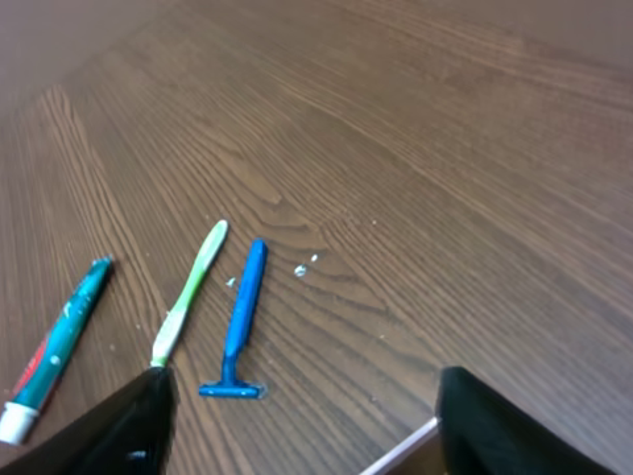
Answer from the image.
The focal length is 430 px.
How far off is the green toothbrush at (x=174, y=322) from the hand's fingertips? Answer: 22.6 cm
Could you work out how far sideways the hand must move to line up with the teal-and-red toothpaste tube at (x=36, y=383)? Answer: 18.7 cm to the left
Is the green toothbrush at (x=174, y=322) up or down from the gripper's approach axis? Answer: down
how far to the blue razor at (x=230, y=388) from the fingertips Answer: 17.9 cm
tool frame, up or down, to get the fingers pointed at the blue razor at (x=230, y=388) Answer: down
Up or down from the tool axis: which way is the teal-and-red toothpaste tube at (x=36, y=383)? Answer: down
